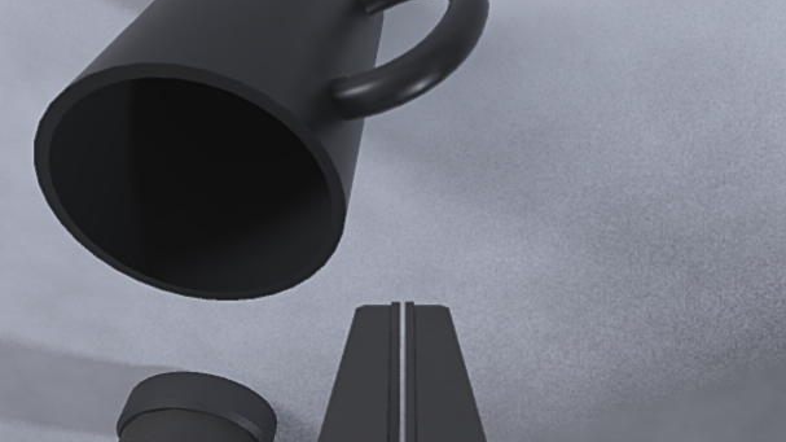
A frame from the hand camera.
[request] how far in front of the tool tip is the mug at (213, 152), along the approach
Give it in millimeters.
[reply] 75 mm.
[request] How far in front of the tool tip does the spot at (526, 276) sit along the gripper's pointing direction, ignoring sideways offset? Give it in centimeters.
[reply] 12.2 cm.
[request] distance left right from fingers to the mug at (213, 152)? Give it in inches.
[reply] Left by 2.3 in.
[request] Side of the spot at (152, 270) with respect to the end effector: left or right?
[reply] Left.
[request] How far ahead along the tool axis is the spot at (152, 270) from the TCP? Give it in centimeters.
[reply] 2.7 cm.
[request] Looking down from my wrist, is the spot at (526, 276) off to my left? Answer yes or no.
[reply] No.
